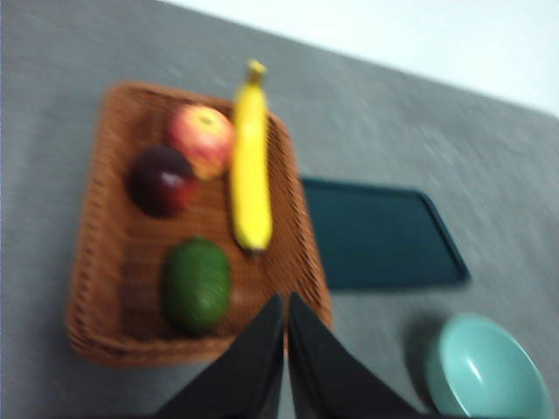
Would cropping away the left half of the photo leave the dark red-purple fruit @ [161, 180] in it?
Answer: no
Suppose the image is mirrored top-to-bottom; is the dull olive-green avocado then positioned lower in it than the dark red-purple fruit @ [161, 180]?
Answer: no
